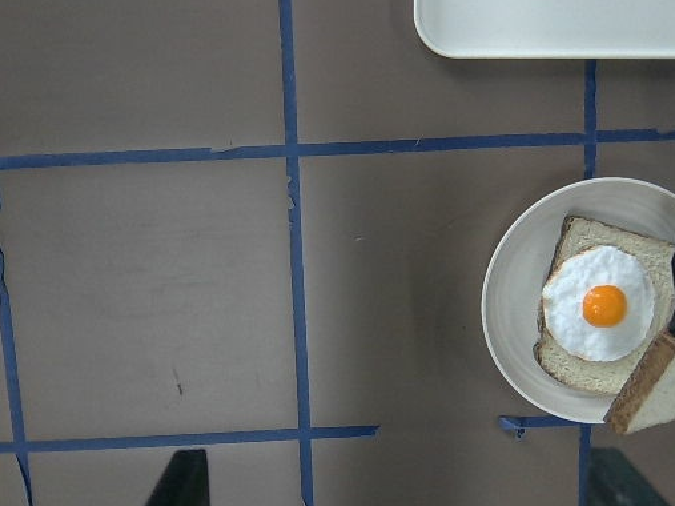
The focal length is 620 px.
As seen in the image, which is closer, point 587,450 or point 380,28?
point 380,28

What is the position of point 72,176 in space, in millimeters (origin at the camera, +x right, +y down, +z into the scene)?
(-213, -62, 497)

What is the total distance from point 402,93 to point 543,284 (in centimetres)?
19.4

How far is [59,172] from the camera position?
1.629ft

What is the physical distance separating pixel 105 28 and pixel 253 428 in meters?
0.35

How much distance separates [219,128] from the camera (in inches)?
19.36

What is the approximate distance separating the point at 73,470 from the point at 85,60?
1.127ft

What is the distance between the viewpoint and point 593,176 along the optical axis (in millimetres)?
499

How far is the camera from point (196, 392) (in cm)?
52.5

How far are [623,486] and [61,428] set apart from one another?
0.51 m

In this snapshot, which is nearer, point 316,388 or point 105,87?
point 105,87

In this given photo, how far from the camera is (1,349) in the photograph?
518mm

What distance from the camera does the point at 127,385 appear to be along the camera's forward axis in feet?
1.72

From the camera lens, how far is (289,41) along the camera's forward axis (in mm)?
482

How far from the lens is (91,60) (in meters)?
0.48

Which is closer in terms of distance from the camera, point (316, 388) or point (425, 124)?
point (425, 124)

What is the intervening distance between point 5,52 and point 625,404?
1.742ft

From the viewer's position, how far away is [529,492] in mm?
539

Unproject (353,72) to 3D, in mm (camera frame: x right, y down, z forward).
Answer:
(13, -143, 485)

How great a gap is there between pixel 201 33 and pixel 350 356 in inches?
11.30

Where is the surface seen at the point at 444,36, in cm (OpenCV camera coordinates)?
(8.4, -17.0, 47.9)
